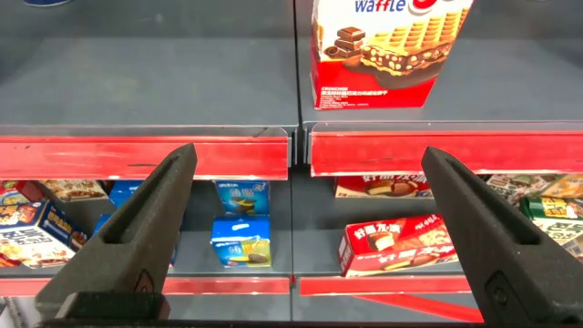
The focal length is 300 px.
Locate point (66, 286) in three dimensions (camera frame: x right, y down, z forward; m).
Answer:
(-0.049, 0.027, 0.065)

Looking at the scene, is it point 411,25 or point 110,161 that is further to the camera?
point 110,161

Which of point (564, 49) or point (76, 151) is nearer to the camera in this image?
point (76, 151)

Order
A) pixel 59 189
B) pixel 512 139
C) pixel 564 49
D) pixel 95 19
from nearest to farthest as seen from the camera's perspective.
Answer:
pixel 512 139
pixel 564 49
pixel 95 19
pixel 59 189

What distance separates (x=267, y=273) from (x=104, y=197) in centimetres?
39.2

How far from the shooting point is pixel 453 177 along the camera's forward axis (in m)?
0.103

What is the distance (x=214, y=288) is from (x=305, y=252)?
0.620ft

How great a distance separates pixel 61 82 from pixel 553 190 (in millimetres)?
784

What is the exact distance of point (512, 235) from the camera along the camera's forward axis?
83 mm

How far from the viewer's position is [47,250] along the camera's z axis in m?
0.514

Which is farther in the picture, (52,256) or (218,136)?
(52,256)

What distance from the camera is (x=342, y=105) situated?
247mm

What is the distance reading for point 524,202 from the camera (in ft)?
1.576

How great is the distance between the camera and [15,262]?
0.549 m

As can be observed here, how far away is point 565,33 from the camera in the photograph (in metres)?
0.315

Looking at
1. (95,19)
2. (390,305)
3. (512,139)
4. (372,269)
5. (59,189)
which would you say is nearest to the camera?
(512,139)

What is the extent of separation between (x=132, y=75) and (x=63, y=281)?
26.8cm

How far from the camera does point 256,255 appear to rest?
0.522 metres

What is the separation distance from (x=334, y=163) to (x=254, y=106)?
0.085 meters

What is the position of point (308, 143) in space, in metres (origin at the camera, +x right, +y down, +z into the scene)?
(0.015, -0.016, 0.246)

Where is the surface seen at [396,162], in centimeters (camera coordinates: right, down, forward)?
(8.9, -0.1, 25.0)

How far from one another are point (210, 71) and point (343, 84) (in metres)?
0.134

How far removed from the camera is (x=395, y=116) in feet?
0.811
